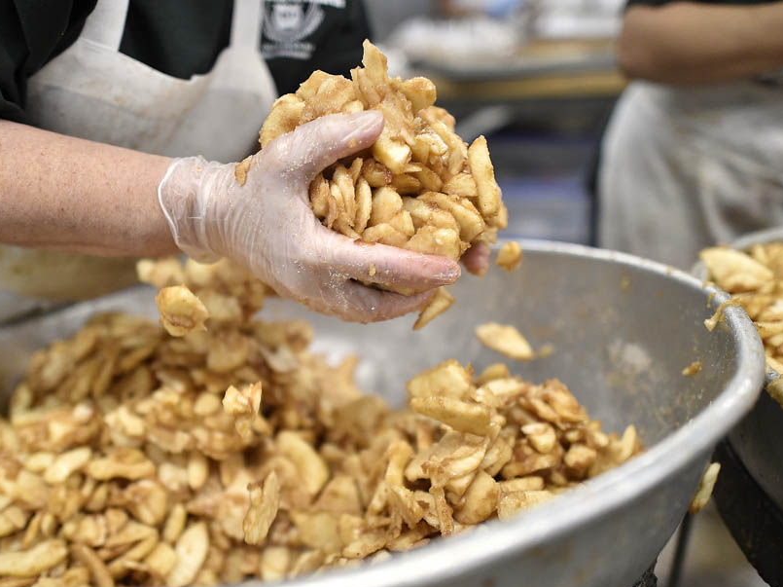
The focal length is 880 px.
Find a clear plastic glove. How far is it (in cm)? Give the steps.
Pixel: (293, 227)
Edge pixels: (170, 165), (445, 284)
Span in pixels = √((445 − 170)² + (284 − 165)²) = 300 px
True span ≈ 19.0 cm
Distance = focal length × true span ÷ span in pixels = 880 × 19.0 ÷ 300 = 55.7 cm
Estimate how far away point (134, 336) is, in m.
0.771
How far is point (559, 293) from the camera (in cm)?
75.9
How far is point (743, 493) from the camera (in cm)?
61.1
